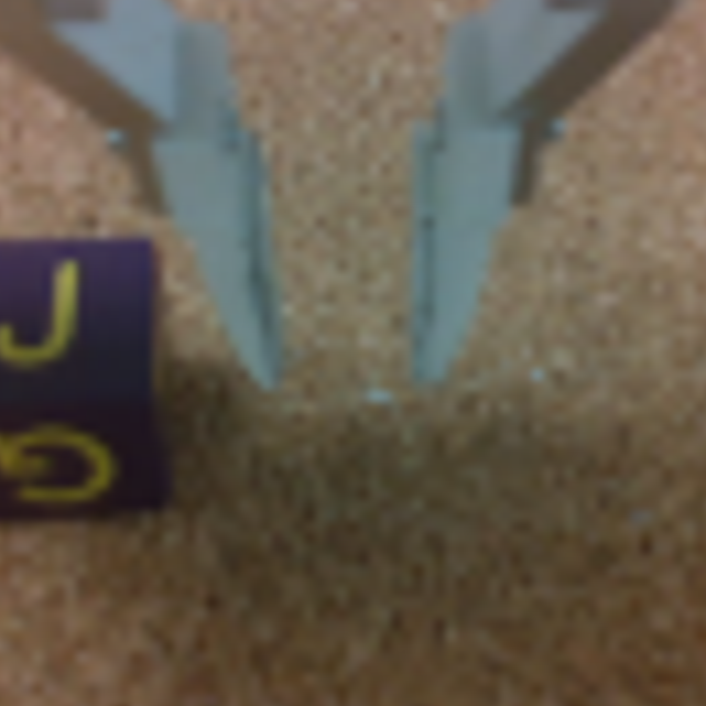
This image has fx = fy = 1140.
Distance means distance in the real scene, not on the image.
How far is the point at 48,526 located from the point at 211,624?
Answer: about 1.3 inches
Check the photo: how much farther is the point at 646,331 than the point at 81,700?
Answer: about 2.0 inches
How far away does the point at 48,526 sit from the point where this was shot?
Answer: about 7.8 inches
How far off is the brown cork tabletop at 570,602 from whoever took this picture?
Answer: about 7.5 inches
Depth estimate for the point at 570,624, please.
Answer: about 7.4 inches
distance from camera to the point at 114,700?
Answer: about 7.0 inches
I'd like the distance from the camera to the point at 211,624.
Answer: about 7.4 inches
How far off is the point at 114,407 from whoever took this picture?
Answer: about 7.0 inches
